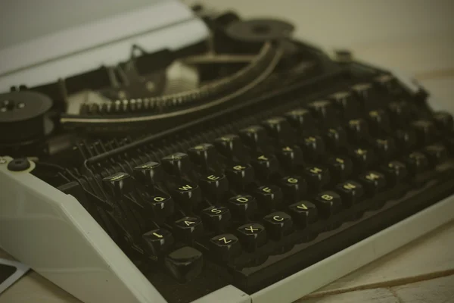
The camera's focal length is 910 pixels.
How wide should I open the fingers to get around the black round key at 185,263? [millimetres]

Around 17 millimeters, I'd say.

